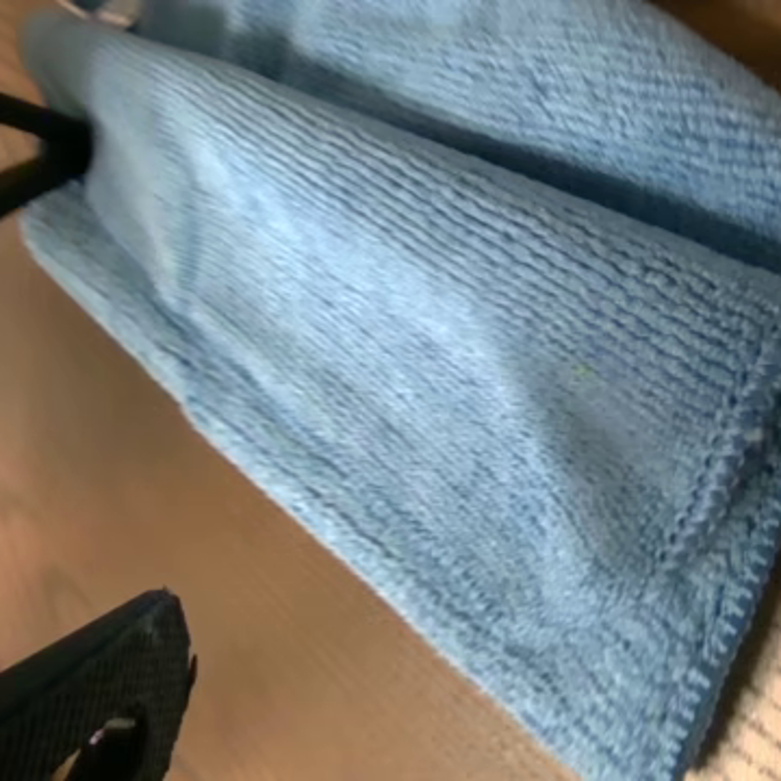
Question: The cloth at (x=450, y=231): lateral and vertical shift needed to align the TCP?
(A) left: 1 cm; down: 5 cm (B) left: 1 cm; up: 5 cm
Answer: B

Question: Give the depth of the cloth at (x=450, y=231) relative to the camera.
(A) 8 cm (B) 5 cm (C) 12 cm (D) 3 cm
Answer: C

